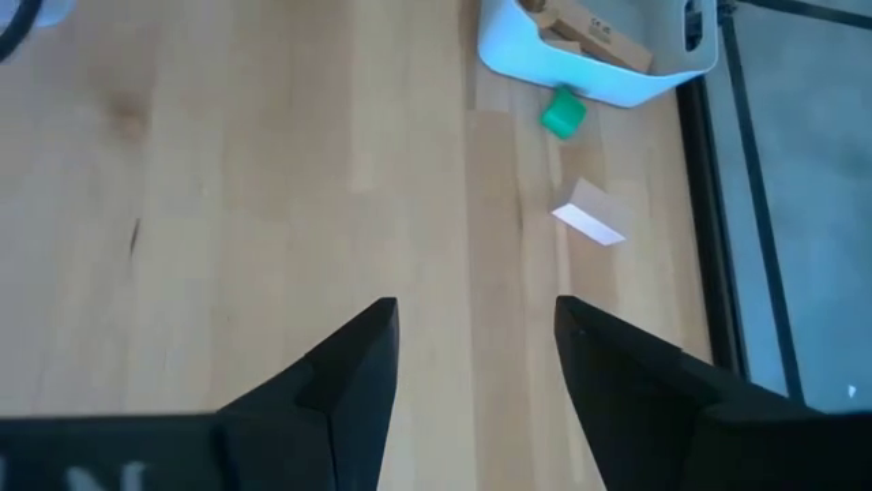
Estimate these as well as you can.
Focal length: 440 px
Must the pale block at (589, 222) go left or right to be in the horizontal centre of the picture?
(A) left
(B) right
A

Judging by the picture, is the gripper right of the green block at (563, 115) or left of it?
(A) right
(B) left
B

Tell me whether the green block at (563, 115) needs to go down or up in the image to reach the pale block at (589, 222).
(A) down
(B) up
A

